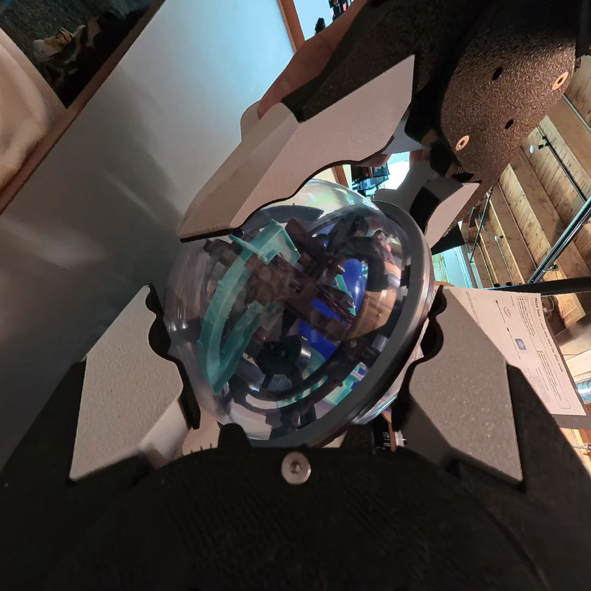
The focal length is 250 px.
Please tell me the depth of point (93, 399) as seen from the camera. I need it in millimeters. Just the number.
Answer: 66
Which of point (257, 426) and point (524, 400) is at the greater distance from the camera?
Answer: point (257, 426)
Pick the farther one: point (286, 99) or point (263, 349).
Answer: point (263, 349)
Compare the depth of point (56, 60) and point (432, 210). Which is farther?
Answer: point (56, 60)
From point (257, 426), how far is point (286, 99), in millimeters? Just the number.
Answer: 122
What's the 3D distance point (56, 60) to point (263, 349), in millimeters? Just the number.
Answer: 1002
Estimate the true distance between point (432, 210) and point (93, 399). I need it in millimeters. Just the number.
Answer: 170
